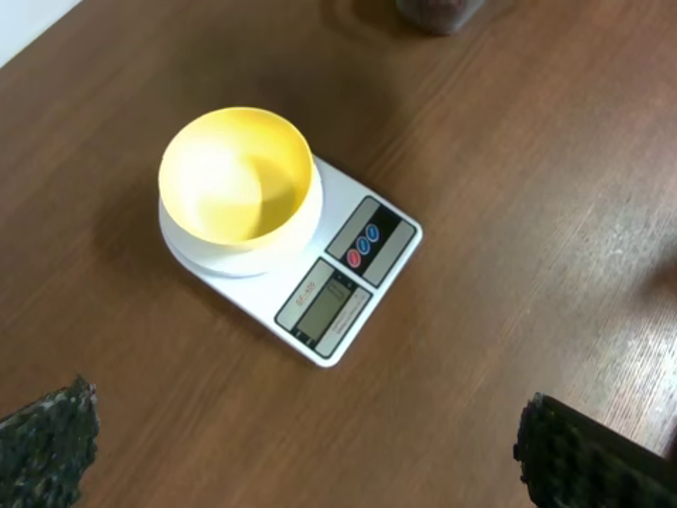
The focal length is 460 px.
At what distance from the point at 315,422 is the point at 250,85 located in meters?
0.345

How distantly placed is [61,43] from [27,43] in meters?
0.037

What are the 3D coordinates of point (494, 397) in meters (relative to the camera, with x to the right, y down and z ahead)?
(0.127, 0.117, 0.378)

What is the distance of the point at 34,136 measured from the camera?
0.455 metres

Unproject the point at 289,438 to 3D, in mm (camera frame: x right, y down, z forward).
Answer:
(-39, 146, 361)

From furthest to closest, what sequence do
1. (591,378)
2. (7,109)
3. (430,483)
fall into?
(7,109) → (591,378) → (430,483)

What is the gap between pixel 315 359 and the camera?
36.8 cm

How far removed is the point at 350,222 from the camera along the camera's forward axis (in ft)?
1.331

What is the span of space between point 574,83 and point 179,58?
1.403ft

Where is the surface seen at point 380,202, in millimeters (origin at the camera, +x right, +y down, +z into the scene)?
(37, -46, 415)

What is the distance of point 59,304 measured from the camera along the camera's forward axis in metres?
0.393

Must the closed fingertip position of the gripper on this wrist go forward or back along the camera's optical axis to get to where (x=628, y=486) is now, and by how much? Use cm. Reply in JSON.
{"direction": "back", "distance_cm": 2.5}

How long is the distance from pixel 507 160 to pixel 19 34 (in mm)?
538

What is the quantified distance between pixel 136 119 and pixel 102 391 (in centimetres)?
27.3

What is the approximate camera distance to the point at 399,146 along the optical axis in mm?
462

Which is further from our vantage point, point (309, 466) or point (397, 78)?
point (397, 78)

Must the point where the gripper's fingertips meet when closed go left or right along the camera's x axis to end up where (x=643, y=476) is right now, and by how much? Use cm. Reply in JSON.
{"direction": "right", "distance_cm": 4.9}

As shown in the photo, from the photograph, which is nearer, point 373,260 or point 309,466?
point 309,466

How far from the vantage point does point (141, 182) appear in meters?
0.439

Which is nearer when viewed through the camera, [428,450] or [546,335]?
[428,450]

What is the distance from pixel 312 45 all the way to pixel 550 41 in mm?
265

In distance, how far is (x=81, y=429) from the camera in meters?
0.087

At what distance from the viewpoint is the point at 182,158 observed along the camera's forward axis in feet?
1.209

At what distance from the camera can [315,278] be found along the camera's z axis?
0.387 meters

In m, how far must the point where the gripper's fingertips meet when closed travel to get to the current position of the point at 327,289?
0.290

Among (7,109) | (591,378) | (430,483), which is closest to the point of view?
(430,483)

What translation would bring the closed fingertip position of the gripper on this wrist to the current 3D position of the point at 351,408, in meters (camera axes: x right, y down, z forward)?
(0.016, 0.091, 0.276)
